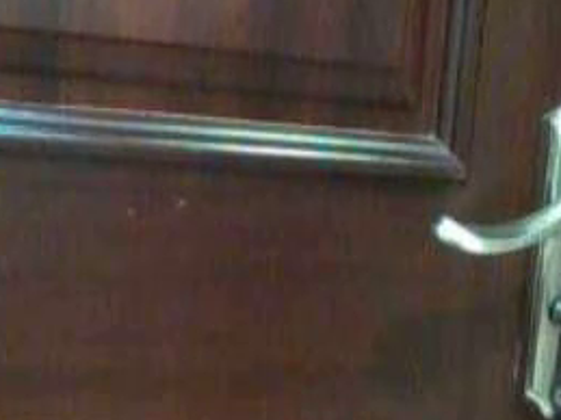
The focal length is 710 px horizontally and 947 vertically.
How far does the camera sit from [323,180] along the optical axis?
1.367 feet

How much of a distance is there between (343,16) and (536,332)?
18.9 centimetres

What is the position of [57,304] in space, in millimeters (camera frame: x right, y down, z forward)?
(-127, 40, 398)

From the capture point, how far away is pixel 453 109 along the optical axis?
1.396 feet

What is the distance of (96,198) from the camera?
395 millimetres

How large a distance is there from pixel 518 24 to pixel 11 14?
285 millimetres

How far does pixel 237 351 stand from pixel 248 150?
0.295ft

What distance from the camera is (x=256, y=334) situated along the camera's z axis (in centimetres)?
42.0

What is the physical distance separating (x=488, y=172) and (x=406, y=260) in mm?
64

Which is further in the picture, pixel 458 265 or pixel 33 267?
pixel 458 265

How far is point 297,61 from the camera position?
407 millimetres

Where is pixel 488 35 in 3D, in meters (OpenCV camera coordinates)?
(0.121, -0.075, 0.424)

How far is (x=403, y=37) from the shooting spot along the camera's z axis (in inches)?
16.37

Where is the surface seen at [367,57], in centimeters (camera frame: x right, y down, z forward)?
(4.9, -6.4, 41.3)

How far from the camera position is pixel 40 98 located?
385mm

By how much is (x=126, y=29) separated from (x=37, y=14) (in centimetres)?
4.7

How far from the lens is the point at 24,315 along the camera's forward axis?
0.396 m

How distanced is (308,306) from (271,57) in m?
0.111

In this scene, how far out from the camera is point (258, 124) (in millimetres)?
407

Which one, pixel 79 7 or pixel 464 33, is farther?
pixel 464 33
